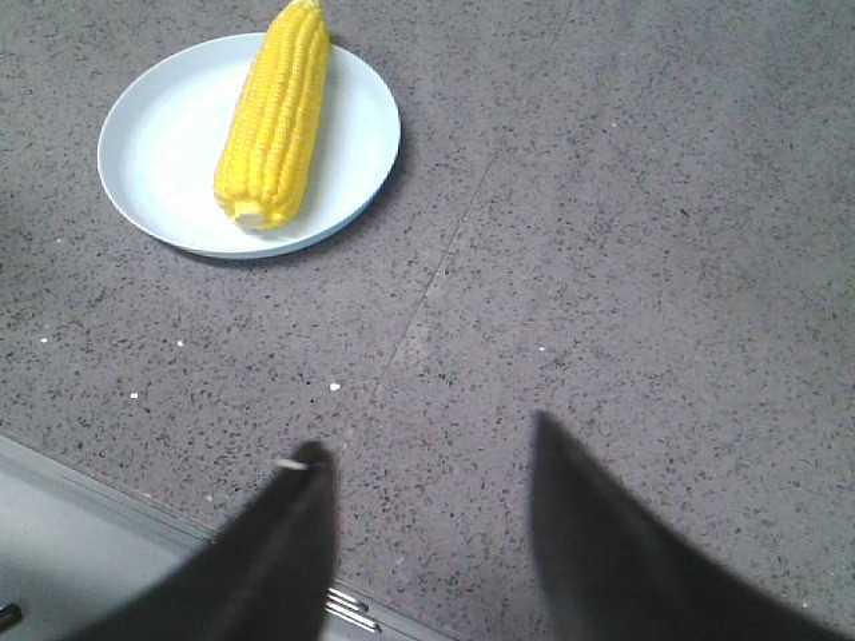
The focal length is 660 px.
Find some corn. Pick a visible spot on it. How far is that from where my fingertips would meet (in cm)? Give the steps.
Where the fingertips would meet: at (440, 485), depth ≈ 11.7 cm
Corn: at (262, 170), depth ≈ 36.0 cm
Forward = object depth - fingertip depth = 36.0 - 11.7 = 24.3 cm
Right of the fingertips ≈ -9.1 cm
Down from the fingertips ≈ -10.6 cm
Distance = √(forward² + right² + down²) = √(24.3² + (-9.1)² + (-10.6)²) = 28.0 cm
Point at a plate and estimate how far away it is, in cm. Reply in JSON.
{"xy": [164, 130], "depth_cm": 43.3}
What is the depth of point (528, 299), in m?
0.374
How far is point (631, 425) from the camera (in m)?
0.337
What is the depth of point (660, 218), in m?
0.404
